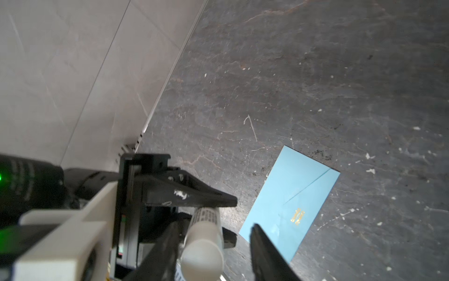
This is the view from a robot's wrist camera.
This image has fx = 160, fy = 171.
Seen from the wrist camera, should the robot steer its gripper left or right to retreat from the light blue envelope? left
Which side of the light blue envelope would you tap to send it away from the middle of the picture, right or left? left
